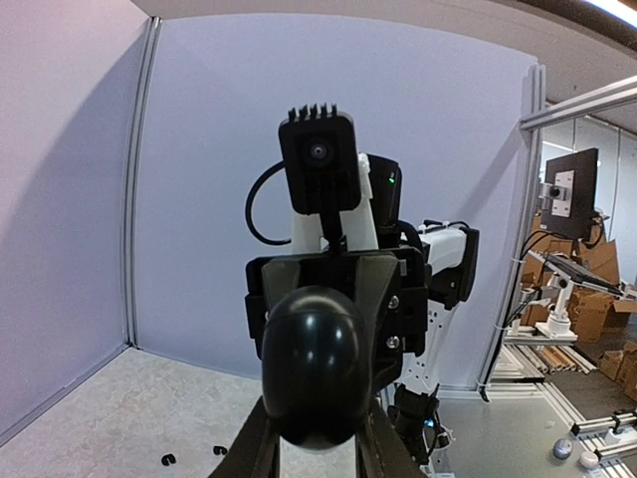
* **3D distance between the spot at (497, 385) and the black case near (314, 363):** 41 in
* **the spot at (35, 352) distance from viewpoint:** 20 in
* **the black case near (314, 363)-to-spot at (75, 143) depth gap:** 21 in
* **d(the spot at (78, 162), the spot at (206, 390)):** 24 in
